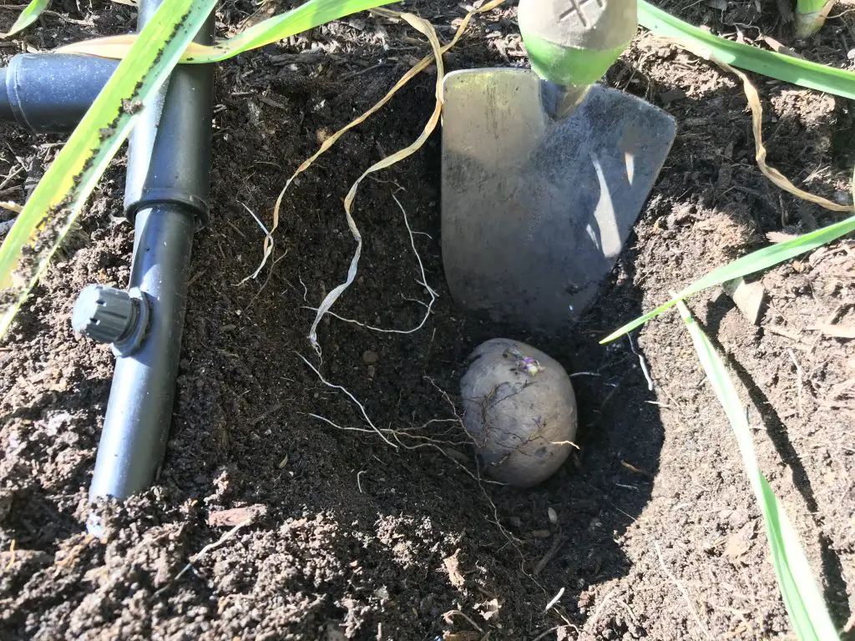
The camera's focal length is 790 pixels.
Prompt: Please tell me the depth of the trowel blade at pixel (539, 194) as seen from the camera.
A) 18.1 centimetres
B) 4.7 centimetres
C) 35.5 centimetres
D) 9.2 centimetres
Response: C) 35.5 centimetres

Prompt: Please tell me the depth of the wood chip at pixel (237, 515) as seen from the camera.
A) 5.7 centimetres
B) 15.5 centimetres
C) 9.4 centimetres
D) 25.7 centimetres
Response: D) 25.7 centimetres

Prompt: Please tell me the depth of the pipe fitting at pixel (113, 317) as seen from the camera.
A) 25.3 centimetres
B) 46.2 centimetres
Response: A) 25.3 centimetres

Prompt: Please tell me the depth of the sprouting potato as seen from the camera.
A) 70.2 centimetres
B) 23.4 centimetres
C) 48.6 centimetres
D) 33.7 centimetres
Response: D) 33.7 centimetres

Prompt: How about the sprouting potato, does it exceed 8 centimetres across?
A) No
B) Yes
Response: A) No

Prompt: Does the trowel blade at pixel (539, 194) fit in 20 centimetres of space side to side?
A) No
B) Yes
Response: B) Yes

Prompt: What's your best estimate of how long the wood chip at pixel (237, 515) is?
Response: 1.9 centimetres

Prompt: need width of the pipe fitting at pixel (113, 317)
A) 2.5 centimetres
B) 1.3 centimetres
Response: A) 2.5 centimetres

